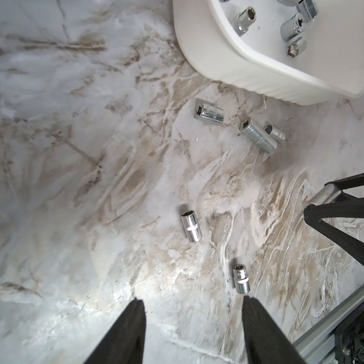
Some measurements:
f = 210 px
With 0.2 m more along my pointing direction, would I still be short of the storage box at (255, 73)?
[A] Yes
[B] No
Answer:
B
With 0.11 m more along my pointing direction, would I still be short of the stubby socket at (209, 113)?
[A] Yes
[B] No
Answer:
A
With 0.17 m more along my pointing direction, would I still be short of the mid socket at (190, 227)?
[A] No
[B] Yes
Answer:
A
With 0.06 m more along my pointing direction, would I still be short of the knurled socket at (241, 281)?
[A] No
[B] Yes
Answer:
B
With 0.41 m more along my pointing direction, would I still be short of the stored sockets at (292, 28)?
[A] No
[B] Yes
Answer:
A
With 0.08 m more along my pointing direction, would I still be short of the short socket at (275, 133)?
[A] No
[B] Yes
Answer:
B
